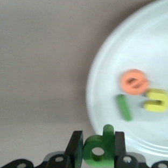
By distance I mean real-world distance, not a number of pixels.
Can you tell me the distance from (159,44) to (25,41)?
5.06 inches

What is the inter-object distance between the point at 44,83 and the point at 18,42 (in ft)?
0.157

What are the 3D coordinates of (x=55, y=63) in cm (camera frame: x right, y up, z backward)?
(-2.8, 2.0, -21.4)

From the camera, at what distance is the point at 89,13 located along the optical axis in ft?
0.611

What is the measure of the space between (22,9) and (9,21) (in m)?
0.018

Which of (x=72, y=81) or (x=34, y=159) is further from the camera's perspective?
(x=34, y=159)

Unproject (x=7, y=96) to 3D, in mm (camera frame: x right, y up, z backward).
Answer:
(-82, -13, -239)

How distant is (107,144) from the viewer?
0.147 meters

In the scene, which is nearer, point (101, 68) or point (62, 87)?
point (101, 68)

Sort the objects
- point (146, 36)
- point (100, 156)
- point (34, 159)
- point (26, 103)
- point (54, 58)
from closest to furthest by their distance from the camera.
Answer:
1. point (100, 156)
2. point (146, 36)
3. point (54, 58)
4. point (26, 103)
5. point (34, 159)

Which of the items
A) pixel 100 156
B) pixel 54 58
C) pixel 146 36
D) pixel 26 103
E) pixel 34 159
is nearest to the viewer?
pixel 100 156

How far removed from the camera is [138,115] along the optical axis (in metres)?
0.223

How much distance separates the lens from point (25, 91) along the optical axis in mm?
234

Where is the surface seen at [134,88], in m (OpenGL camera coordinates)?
(0.051, -0.005, -0.204)

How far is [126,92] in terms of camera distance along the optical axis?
0.679ft

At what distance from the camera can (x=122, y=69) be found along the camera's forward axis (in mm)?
200

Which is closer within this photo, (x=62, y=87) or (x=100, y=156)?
(x=100, y=156)

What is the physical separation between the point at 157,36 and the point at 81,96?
0.101 m

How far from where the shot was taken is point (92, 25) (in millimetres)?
191

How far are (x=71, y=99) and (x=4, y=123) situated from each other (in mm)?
86

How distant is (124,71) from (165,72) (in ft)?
0.132

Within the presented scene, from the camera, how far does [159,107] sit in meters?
0.210

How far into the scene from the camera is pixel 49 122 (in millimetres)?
248
